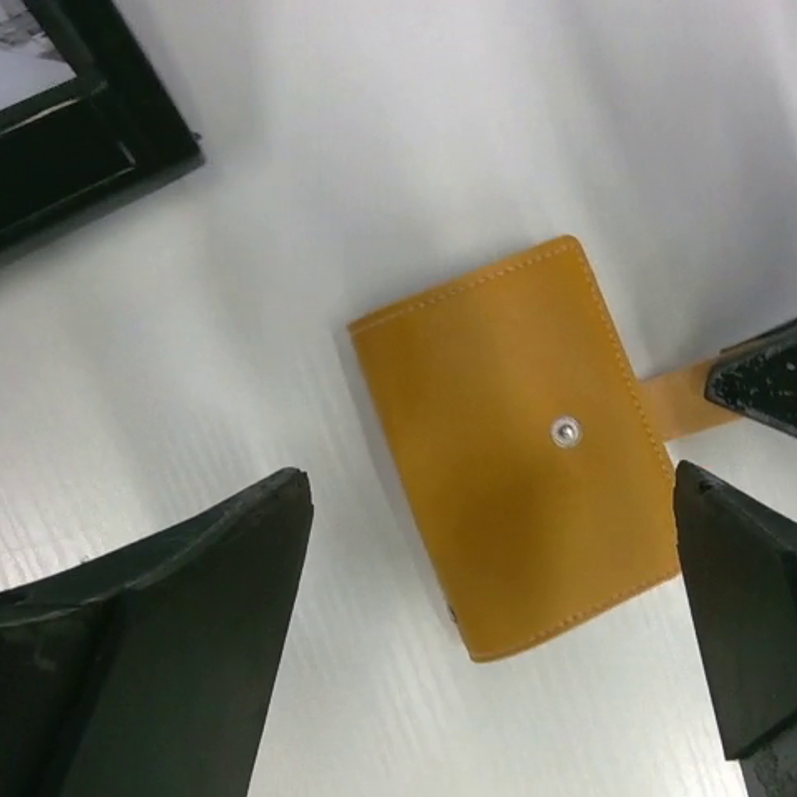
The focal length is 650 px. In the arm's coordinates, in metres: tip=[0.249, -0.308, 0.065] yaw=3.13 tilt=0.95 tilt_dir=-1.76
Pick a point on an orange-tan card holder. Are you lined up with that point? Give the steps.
Orange-tan card holder: at (510, 457)
Where the gripper would land if lowered straight down: (458, 473)
Error right in the image: about 0.015 m
Error up in the image: about 0.004 m
Image right, in the arm's axes = (cos(yaw), sin(yaw)) = (cos(3.13), sin(3.13)) = (-1.000, 0.012)
Image up, in the arm's axes = (-sin(yaw), cos(yaw)) = (-0.012, -1.000)
Move = error right * image right + error up * image up = 0.015 * (-1.000, 0.012) + 0.004 * (-0.012, -1.000) = (-0.015, -0.004) m
Target = tip + move = (0.249, -0.308) + (-0.015, -0.004) = (0.234, -0.312) m
Distance to move = sqrt((-0.015)^2 + (-0.004)^2) = 0.016 m
Lined up (within 0.02 m)? 0.016 < 0.02, so yes
